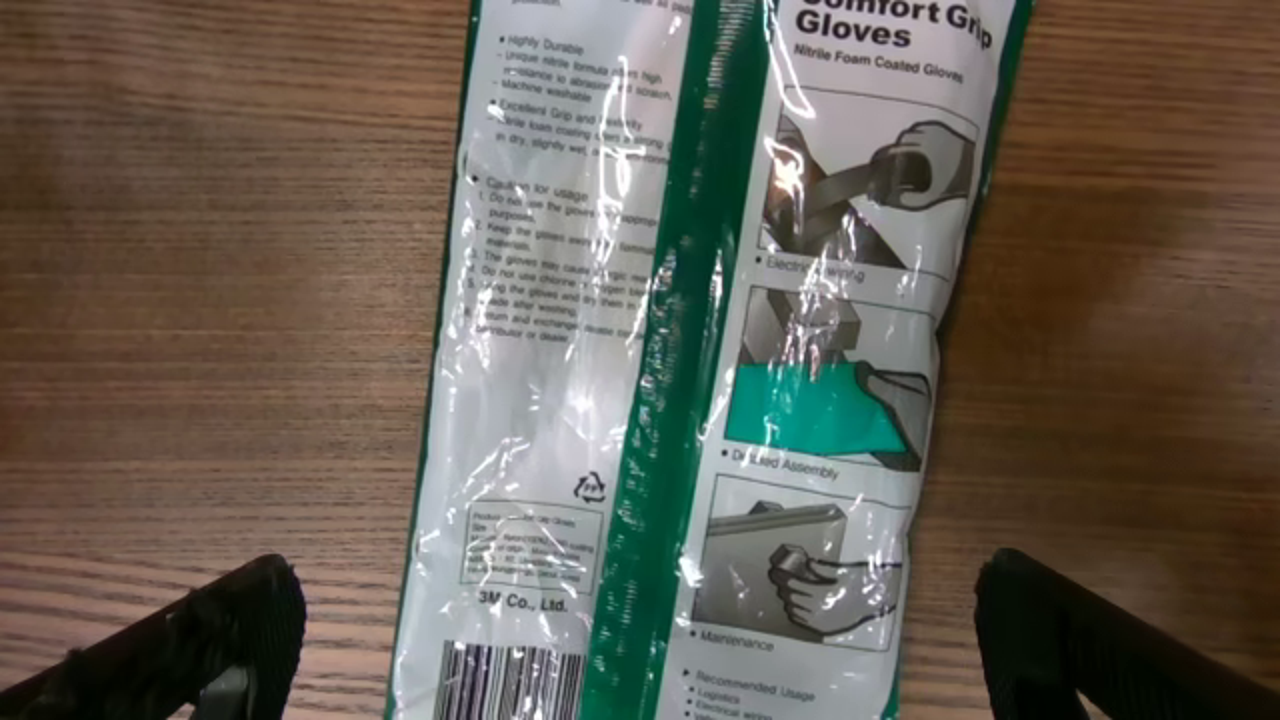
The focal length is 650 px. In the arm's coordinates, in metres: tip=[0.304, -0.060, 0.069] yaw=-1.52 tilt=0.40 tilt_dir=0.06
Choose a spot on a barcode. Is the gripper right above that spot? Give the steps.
Barcode: at (505, 683)
Where the gripper would land: (638, 480)
Error right in the picture ≈ -0.034 m
Error up in the picture ≈ -0.052 m
Picture right, in the arm's axes = (cos(yaw), sin(yaw)) = (cos(-1.52), sin(-1.52)) = (0.051, -0.999)
Picture up, in the arm's axes = (-sin(yaw), cos(yaw)) = (0.999, 0.051)
Move = error right × picture right + error up × picture up = -0.034 × (0.051, -0.999) + (-0.052) × (0.999, 0.051) = (-0.054, 0.031) m
Target = tip + move = (0.304, -0.060) + (-0.054, 0.031) = (0.250, -0.029) m
Distance to move = √((-0.054)² + 0.031²) = 0.062 m
Lined up (within 0.02 m)? 0.062 ≥ 0.02, so no
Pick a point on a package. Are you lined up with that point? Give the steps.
Package: at (727, 151)
Where the gripper would land: (638, 480)
Error right in the picture ≈ 0.020 m
Error up in the picture ≈ 0.081 m
Picture right, in the arm's axes = (cos(yaw), sin(yaw)) = (cos(-1.52), sin(-1.52)) = (0.051, -0.999)
Picture up, in the arm's axes = (-sin(yaw), cos(yaw)) = (0.999, 0.051)
Move = error right × picture right + error up × picture up = 0.020 × (0.051, -0.999) + 0.081 × (0.999, 0.051) = (0.082, -0.016) m
Target = tip + move = (0.304, -0.060) + (0.082, -0.016) = (0.386, -0.076) m
Distance to move = √(0.082² + (-0.016)²) = 0.084 m
Lined up (within 0.02 m)? 0.084 ≥ 0.02, so no
